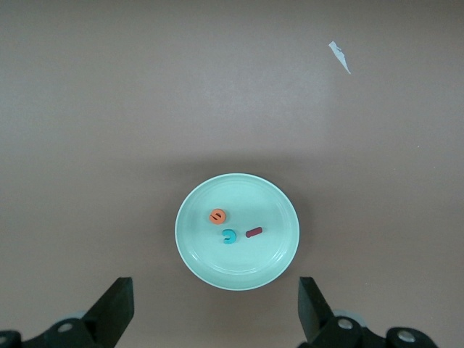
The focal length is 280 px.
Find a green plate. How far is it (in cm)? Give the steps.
Pixel: (247, 264)
Opposite edges: (175, 232), (299, 232)
Size in pixels = 299 - 175 = 124 px
Physical size ≈ 19.6 cm
Distance from the camera = focal length * physical size / size in pixels = 280 * 19.6 / 124 = 44.3 cm
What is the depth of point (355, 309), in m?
0.492
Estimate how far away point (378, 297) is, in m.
0.486
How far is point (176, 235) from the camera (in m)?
0.446
